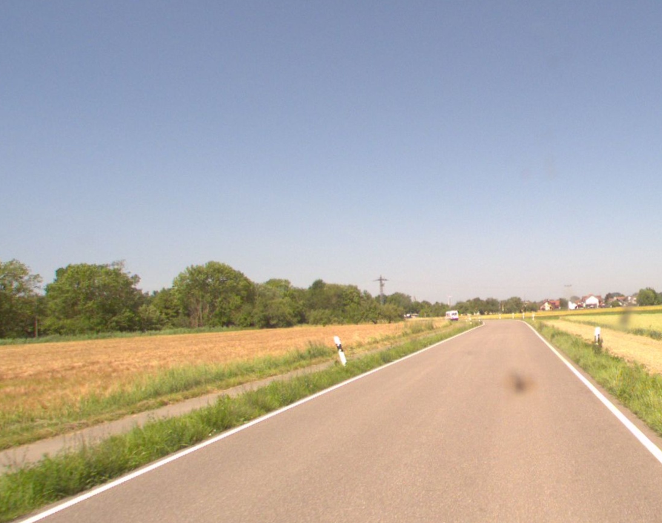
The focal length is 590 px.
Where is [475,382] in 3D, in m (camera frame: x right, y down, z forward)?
(3.01, 2.49, 11.97)

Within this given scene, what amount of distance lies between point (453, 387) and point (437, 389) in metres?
0.55

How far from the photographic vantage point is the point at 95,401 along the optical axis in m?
15.3

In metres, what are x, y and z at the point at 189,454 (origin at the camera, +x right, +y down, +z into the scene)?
(-1.56, 2.28, 7.67)

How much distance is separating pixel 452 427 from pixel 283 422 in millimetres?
3037

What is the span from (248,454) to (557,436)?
3.62 m

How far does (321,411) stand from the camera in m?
10.1

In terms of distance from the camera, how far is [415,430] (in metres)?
7.43

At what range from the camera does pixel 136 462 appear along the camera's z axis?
7.47 m

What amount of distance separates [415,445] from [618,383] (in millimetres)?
4861

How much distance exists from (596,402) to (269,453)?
498cm

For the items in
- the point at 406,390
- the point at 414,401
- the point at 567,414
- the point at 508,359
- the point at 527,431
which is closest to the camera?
the point at 527,431

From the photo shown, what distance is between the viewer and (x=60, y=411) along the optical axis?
14.4 meters

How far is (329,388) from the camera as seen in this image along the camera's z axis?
13384 mm

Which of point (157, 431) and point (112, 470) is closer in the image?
point (112, 470)

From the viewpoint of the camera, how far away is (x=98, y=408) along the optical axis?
14.8 meters

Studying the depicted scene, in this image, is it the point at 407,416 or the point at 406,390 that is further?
the point at 406,390

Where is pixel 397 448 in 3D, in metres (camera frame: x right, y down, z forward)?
(0.75, 2.08, 6.61)

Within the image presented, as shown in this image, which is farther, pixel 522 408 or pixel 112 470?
pixel 522 408

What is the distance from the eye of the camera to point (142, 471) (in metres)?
7.09

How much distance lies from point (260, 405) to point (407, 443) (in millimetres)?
4557

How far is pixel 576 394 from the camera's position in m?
9.63

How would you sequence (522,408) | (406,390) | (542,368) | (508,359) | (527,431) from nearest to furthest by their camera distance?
(527,431) → (522,408) → (406,390) → (542,368) → (508,359)
